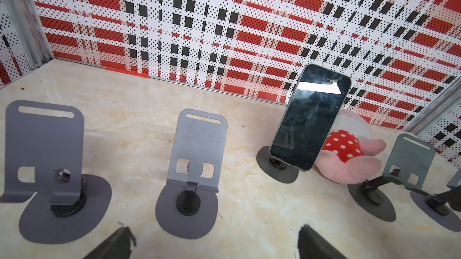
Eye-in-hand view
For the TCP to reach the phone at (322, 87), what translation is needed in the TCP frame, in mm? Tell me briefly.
167 millimeters right, 31 millimeters up and 206 millimeters forward.

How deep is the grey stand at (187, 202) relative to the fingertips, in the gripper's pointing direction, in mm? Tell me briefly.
117 millimeters.

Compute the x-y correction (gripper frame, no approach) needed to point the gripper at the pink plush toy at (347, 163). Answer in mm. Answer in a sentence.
Shift 234 millimeters right and 89 millimeters down.

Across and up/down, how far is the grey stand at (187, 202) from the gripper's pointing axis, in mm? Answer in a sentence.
It's 35 millimeters left and 96 millimeters down in the gripper's frame.

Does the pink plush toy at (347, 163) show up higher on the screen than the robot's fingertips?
Yes.

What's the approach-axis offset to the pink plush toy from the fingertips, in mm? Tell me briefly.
191 millimeters more.

